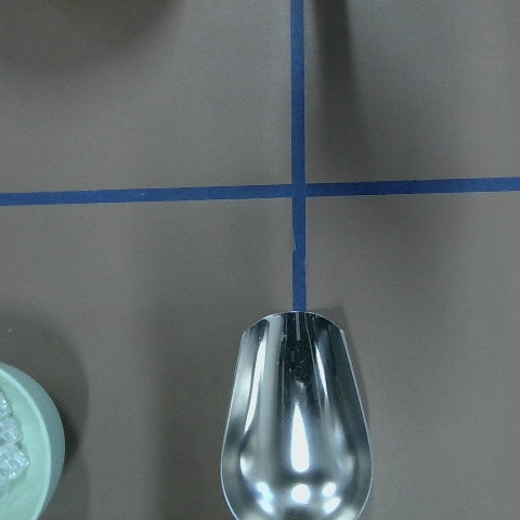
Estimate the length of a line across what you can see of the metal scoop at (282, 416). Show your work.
Actual span ≈ 9.3 cm
Edge pixels: (228, 416), (364, 416)
Span in the image = 364 − 228 = 136 px
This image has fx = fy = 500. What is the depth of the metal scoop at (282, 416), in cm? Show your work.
Depth = focal length × actual span / span in the image = 500 × 9.3 / 136 = 34.2 cm
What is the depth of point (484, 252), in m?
0.360
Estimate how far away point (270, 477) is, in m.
0.328
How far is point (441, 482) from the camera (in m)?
0.352
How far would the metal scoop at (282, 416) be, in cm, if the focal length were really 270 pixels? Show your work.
Depth = focal length × actual span / span in the image = 270 × 9.3 / 136 = 18.5 cm
